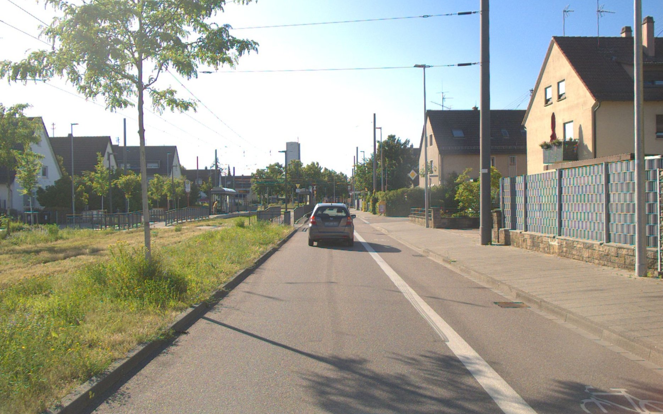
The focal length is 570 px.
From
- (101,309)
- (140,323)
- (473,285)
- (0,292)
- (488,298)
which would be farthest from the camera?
(473,285)

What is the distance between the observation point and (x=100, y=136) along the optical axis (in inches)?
2933

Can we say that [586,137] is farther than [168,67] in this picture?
Yes

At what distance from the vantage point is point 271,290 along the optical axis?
10203 mm

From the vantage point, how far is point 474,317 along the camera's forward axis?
26.1 ft

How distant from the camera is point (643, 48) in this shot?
10.2 meters

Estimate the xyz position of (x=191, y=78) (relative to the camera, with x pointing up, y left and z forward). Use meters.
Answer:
(2.20, 2.51, 10.32)

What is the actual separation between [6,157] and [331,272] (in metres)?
17.0

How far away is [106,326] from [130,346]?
71 centimetres

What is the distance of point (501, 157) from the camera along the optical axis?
188 feet

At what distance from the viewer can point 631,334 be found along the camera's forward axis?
643 cm

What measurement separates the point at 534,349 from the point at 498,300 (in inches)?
131

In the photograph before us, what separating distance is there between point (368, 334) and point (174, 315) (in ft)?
8.08

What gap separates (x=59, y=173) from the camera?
60347 millimetres

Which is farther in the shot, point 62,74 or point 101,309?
point 62,74

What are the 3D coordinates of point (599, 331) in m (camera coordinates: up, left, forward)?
(-1.47, -3.30, 7.03)

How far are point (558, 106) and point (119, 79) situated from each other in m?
31.4

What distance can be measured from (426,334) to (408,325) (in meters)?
0.51

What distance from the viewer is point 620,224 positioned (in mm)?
11764

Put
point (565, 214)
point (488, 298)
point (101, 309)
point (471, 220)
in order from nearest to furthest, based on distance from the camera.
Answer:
1. point (101, 309)
2. point (488, 298)
3. point (565, 214)
4. point (471, 220)

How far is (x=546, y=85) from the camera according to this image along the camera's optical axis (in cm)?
3695

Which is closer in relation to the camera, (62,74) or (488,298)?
(62,74)

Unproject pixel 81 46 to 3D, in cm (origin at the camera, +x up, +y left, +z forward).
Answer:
(214, 350, 804)
